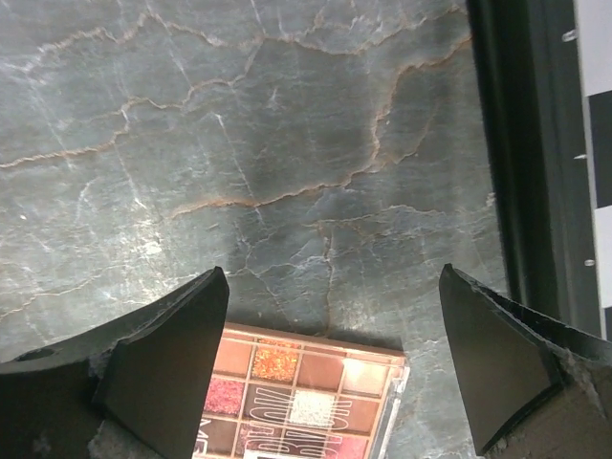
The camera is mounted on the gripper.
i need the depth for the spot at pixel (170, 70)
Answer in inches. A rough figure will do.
6 inches
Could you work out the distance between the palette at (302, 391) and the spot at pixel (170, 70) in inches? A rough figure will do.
5 inches
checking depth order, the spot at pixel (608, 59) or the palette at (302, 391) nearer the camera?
the spot at pixel (608, 59)
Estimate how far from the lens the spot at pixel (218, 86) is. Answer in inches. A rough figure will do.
6 inches
